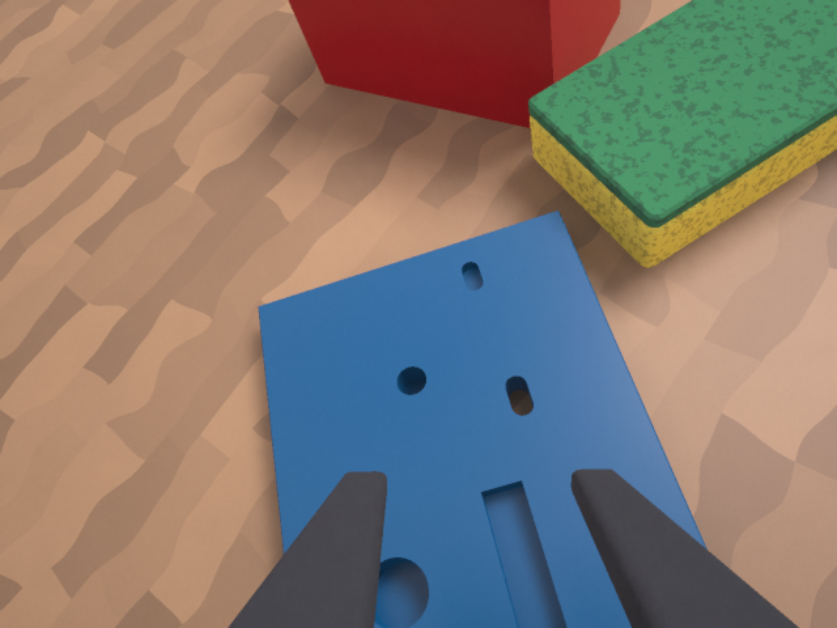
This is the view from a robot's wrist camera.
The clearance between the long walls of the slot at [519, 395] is 0.6 cm.
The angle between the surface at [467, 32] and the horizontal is 90 degrees.
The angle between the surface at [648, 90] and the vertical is 90 degrees.
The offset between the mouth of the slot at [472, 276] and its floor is 0.4 cm.
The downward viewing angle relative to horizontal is 59 degrees.
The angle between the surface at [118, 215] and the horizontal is 0 degrees.
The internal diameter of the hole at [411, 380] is 0.9 cm.
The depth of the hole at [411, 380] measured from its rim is 1.0 cm.
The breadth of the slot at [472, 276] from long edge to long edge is 0.6 cm.
